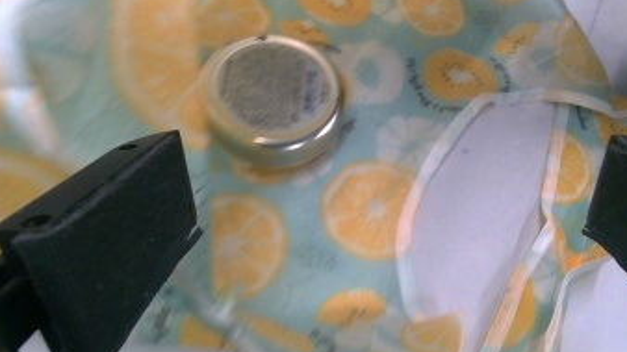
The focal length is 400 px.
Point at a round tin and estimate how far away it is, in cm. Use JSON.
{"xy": [275, 88], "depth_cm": 19.0}
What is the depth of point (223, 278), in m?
0.170
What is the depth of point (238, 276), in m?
0.172
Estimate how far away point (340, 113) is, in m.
0.196
